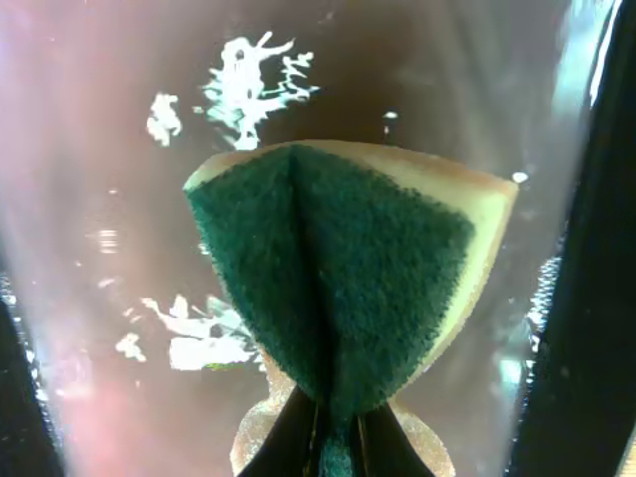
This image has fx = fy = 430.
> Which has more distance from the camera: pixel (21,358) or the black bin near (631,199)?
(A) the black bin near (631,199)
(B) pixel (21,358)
B
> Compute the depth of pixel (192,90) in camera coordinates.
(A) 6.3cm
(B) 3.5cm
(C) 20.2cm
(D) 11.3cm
D
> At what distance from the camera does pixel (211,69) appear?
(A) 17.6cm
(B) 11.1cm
B
